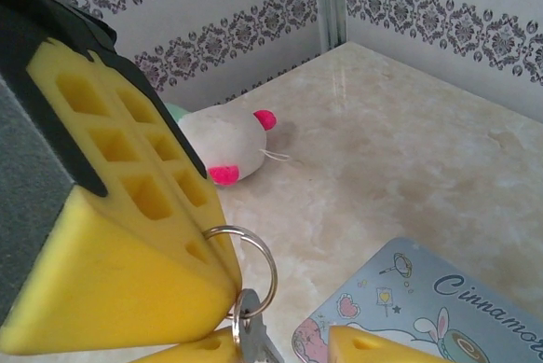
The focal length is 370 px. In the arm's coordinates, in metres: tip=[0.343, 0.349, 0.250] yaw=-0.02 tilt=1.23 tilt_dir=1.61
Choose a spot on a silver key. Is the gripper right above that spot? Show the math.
Silver key: pixel (251, 336)
Spot straight below the gripper: below the picture
Offset right in the picture ≈ -0.008 m
Offset up in the picture ≈ -0.001 m
Picture right, in the arm's axes = (cos(yaw), sin(yaw)) = (cos(-0.02), sin(-0.02)) = (1.000, -0.020)
Picture up, in the arm's axes = (-sin(yaw), cos(yaw)) = (0.020, 1.000)
Move = offset right * picture right + offset up * picture up = -0.008 * (1.000, -0.020) + (-0.001) * (0.020, 1.000) = (-0.008, -0.001) m
Target = tip + move = (0.343, 0.349) + (-0.008, -0.001) = (0.335, 0.348) m
Length of the move = sqrt((-0.008)^2 + (-0.001)^2) = 0.008 m
Lined up (within 0.02 m)? 0.008 < 0.02, so yes
